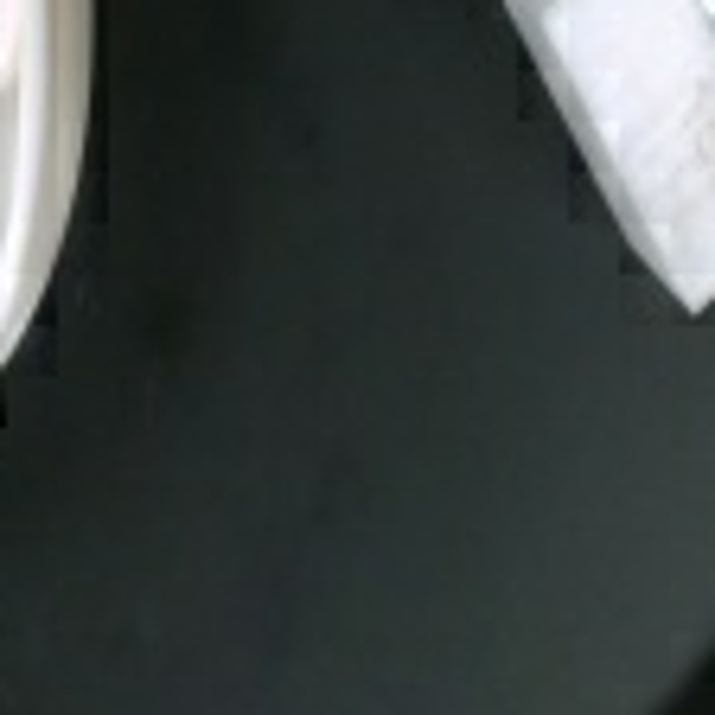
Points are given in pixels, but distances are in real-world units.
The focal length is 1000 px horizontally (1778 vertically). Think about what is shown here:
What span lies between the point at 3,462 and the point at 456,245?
0.291ft

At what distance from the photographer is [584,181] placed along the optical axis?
18.7 centimetres

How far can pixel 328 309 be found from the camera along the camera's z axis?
0.621 ft

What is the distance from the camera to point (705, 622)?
19.9cm

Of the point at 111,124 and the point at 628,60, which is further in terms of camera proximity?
the point at 111,124

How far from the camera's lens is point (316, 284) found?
0.619 feet

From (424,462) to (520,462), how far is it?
0.02 metres

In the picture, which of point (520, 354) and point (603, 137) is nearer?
point (603, 137)

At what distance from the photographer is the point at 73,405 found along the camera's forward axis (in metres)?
0.19

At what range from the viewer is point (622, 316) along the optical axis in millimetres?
190

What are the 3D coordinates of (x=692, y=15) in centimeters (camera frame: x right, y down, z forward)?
(4.9, -2.8, 14.9)

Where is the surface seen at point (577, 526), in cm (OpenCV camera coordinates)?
(4.3, 1.9, 19.6)

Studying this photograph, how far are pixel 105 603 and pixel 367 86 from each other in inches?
2.97

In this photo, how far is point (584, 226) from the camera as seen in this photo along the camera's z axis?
0.617ft

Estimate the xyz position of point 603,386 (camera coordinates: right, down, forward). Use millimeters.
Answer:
(47, 3, 192)

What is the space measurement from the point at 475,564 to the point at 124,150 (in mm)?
80

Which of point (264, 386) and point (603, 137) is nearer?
point (603, 137)

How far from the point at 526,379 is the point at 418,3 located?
45 millimetres

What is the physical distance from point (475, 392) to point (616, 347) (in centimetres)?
2.7

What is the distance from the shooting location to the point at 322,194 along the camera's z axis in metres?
0.19

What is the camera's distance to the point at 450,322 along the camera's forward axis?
0.19m
